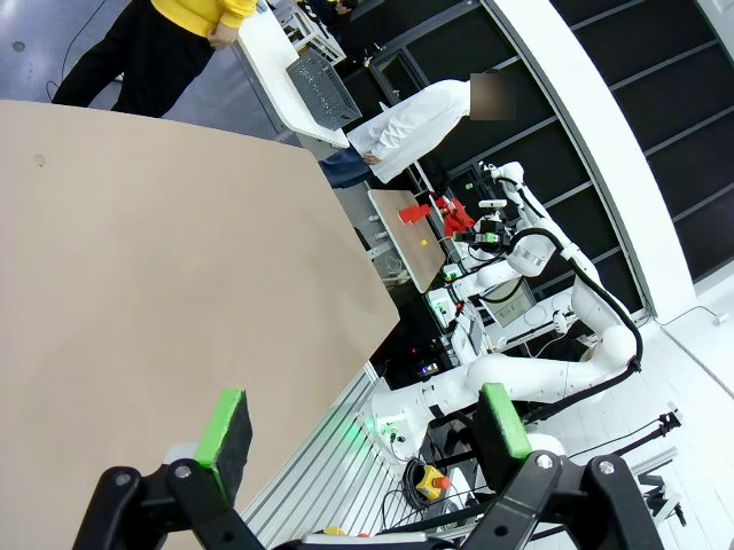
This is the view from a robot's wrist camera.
Which of point (x=647, y=280) or the basket near (x=322, y=94) is the shorter distance from the camera?
=> the basket near (x=322, y=94)
In terms of distance from the camera, by what margin does point (x=549, y=288) exceed point (x=380, y=448)?
=> ~10.8 ft
What's the z-distance of point (x=31, y=165) from the camera?
=> ~1.2 ft
I'd like the distance from the camera to point (x=207, y=391).
=> ~1.6 ft
